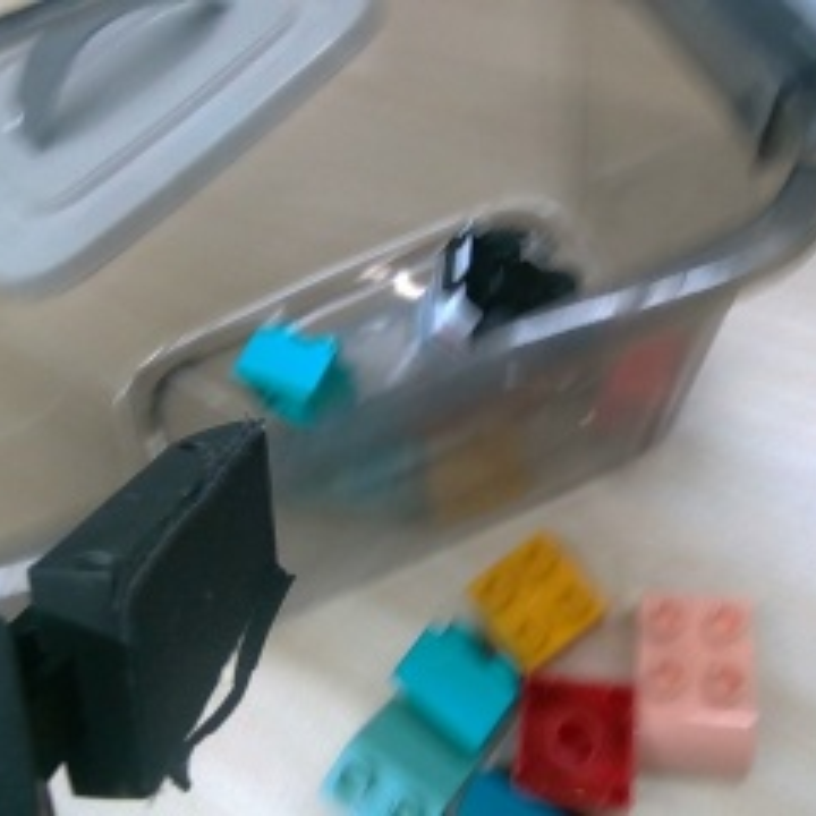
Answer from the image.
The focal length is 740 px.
In this picture, how far from the camera is the yellow brick at (538, 600)? Reply in plain English.

The camera is separated from the yellow brick at (538, 600) by 22.0 cm.

From this photo, how wide is the yellow brick at (538, 600)? Reply in plain English.

The width of the yellow brick at (538, 600) is 3.4 cm.

Determine the distance from the red brick at (572, 742) to the pink brick at (695, 661). Reply in plain English.

The real-world distance between the red brick at (572, 742) and the pink brick at (695, 661) is approximately 4.1 cm.

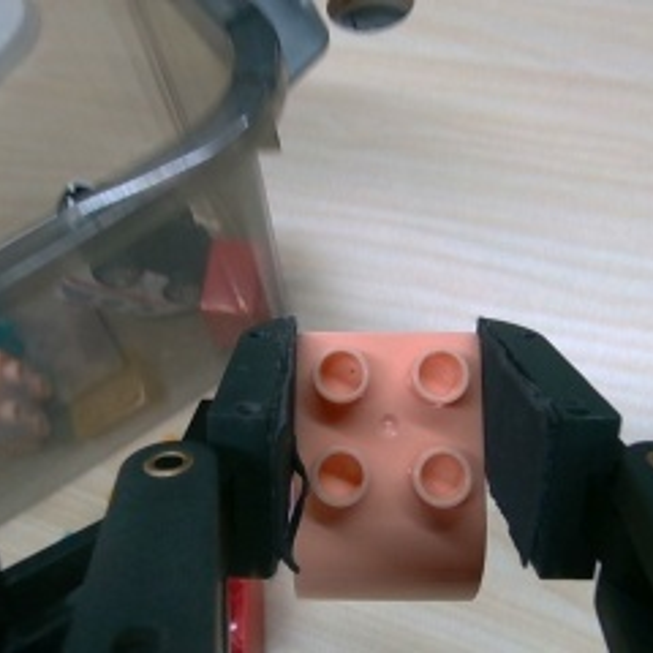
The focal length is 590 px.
In this picture, how far from the camera is the block at (387, 472)? Reply in plain English.

The camera is separated from the block at (387, 472) by 9.3 cm.

From this photo, how wide is the block at (387, 472)? Reply in plain English.

The width of the block at (387, 472) is 2.8 cm.

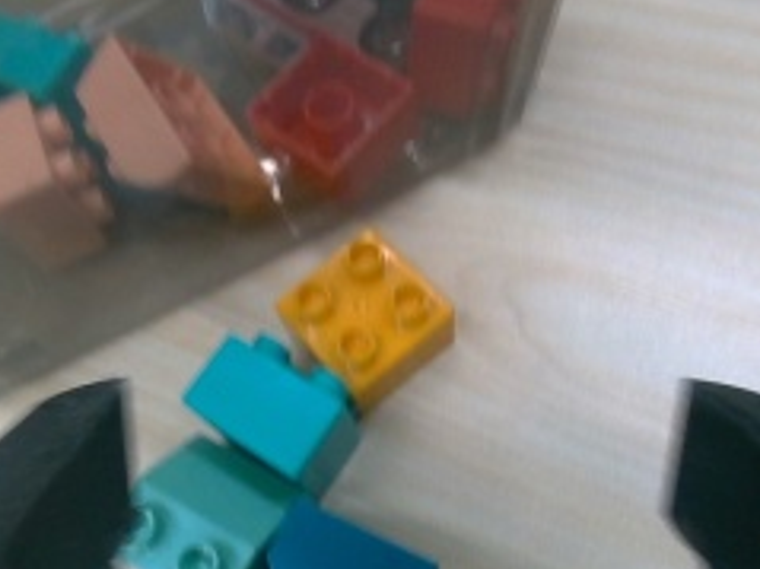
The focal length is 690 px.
In this picture, how far from the camera is the orange-yellow four-stud brick at (370, 313)? Reply in plain English.

The camera is separated from the orange-yellow four-stud brick at (370, 313) by 16.5 cm.

From this photo, how wide is the orange-yellow four-stud brick at (370, 313)? Reply in plain English.

The width of the orange-yellow four-stud brick at (370, 313) is 3.4 cm.

